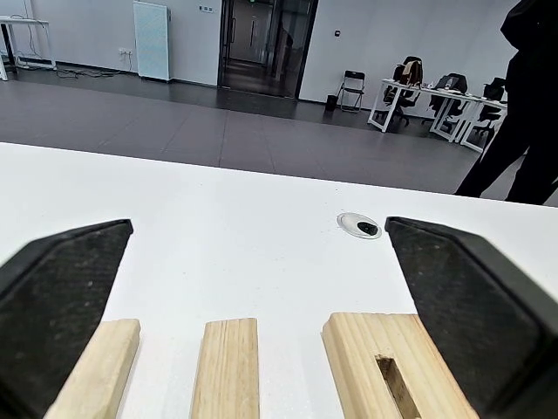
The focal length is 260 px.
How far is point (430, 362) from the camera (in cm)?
18.4
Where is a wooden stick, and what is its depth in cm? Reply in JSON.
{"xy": [225, 392], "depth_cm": 15.3}
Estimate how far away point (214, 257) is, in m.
0.28
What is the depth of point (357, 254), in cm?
32.4
